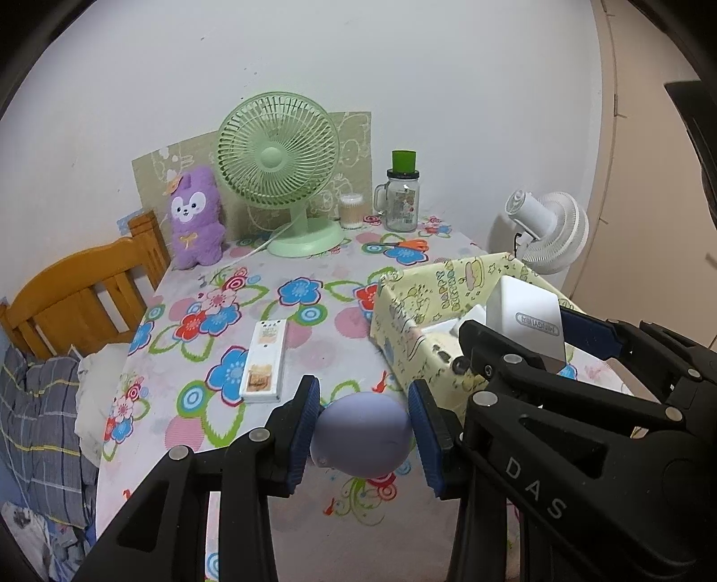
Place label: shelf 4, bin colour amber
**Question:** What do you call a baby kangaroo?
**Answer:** A joey.

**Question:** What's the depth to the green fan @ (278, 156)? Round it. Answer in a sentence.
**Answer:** By my estimate, the green fan @ (278, 156) is 37 centimeters from the camera.

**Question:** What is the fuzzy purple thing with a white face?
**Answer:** A plush toy.

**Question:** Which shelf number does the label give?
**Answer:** The label gives shelf 4.

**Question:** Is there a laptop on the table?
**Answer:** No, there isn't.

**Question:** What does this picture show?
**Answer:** A black gripper holds a pale purple rounded object over a table with a flowered cloth, where there are a green fan, a purple plush toy, a glass jar mug and a patterned yellow bin.

